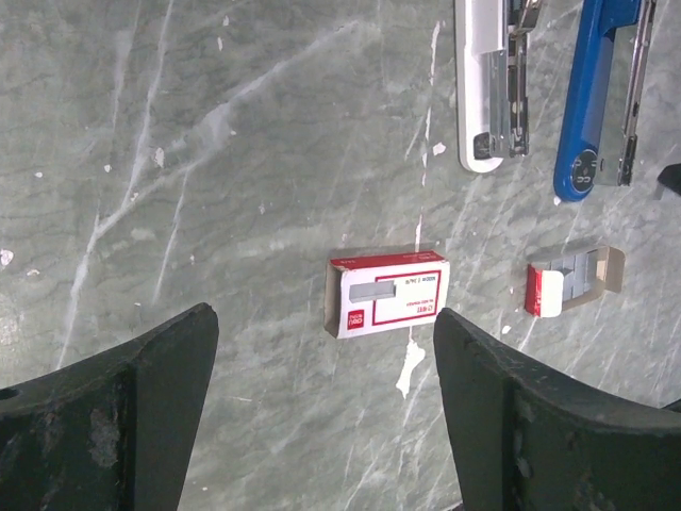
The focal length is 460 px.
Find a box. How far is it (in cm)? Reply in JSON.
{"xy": [385, 290], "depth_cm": 24.0}
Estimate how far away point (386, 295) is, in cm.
24.1
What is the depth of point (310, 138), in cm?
21.6
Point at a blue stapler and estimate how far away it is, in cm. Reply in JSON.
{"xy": [590, 167], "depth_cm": 30.3}
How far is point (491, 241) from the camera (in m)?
0.291
